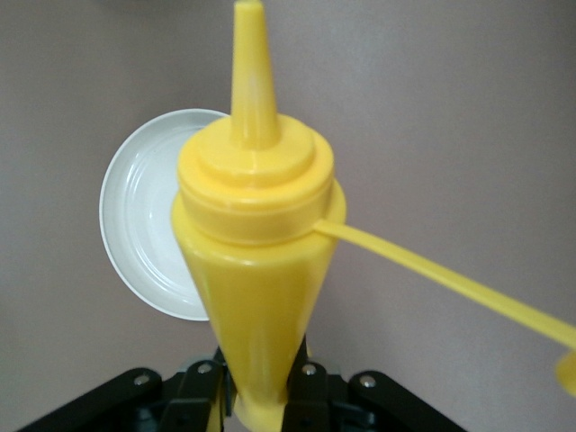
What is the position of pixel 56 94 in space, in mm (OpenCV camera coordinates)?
(-253, -133, 374)

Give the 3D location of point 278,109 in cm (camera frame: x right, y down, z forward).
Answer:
(-1.1, -10.4, 33.5)

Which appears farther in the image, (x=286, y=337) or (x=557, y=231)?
(x=557, y=231)

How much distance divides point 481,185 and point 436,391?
0.637 feet

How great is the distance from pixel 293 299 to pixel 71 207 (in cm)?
38.4

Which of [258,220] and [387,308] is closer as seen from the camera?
[258,220]

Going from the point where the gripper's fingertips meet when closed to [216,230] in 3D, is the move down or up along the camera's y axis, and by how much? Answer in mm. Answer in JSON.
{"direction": "up", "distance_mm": 57}

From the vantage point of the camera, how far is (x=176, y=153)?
0.346 m

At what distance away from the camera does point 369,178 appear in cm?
32.3

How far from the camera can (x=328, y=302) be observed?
13.20 inches

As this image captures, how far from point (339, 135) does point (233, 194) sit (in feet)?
0.905

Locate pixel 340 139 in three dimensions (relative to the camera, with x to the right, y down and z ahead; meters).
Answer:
(0.047, -0.073, 0.325)

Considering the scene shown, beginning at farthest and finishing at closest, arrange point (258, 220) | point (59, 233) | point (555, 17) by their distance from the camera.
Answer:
point (59, 233)
point (555, 17)
point (258, 220)

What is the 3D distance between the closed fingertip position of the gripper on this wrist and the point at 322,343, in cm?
19.1

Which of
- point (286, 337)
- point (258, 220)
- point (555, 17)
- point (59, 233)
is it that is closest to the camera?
point (258, 220)

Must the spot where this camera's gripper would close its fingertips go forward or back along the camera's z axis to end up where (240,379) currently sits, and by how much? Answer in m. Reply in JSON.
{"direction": "back", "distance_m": 0.049}

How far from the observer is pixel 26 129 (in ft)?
1.253

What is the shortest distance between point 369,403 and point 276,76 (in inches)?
11.87

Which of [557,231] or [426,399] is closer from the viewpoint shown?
[557,231]

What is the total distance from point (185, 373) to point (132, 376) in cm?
1.6

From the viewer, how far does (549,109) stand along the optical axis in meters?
0.294

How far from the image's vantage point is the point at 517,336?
12.14 inches

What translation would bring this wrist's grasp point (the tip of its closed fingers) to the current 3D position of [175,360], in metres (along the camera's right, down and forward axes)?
(-0.110, 0.092, 0.203)

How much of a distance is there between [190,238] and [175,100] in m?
0.319

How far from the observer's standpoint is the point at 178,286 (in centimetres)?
34.8

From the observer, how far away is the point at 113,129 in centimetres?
36.4

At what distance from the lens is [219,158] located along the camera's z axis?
6.9 cm
